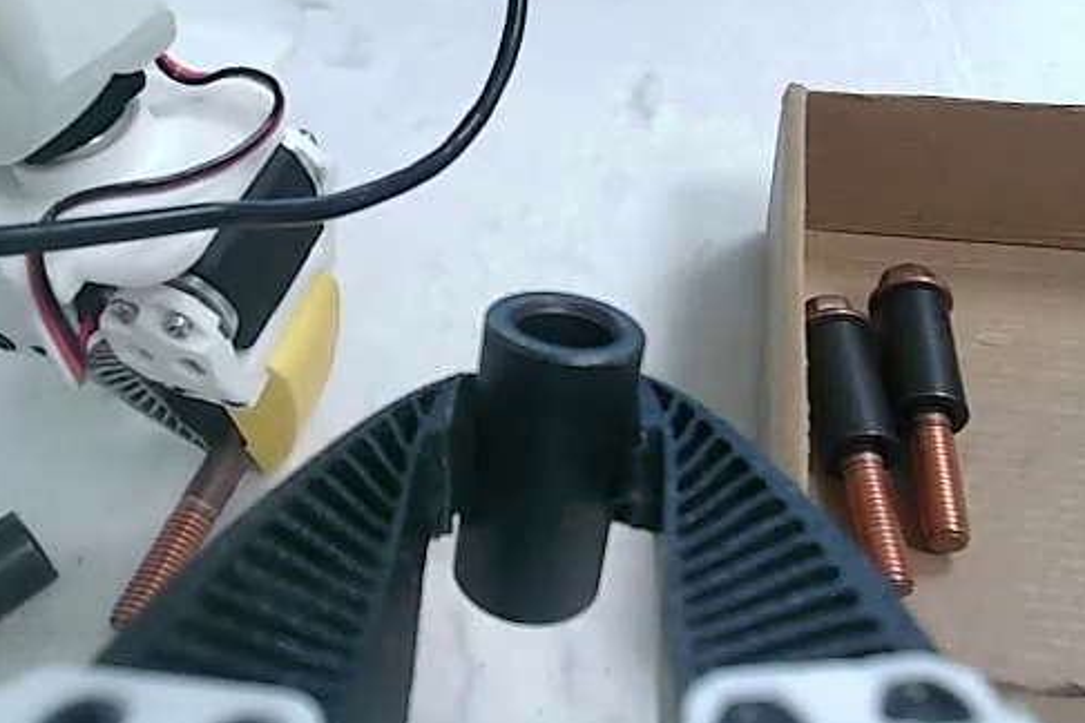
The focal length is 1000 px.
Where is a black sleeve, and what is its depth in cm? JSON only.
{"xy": [557, 485], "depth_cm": 12.7}
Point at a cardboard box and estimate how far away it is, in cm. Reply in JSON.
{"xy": [1007, 161], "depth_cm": 28.9}
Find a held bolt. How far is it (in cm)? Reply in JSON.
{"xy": [184, 527], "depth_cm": 22.6}
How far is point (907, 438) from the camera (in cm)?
25.8
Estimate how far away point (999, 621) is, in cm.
22.5
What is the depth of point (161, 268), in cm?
16.7
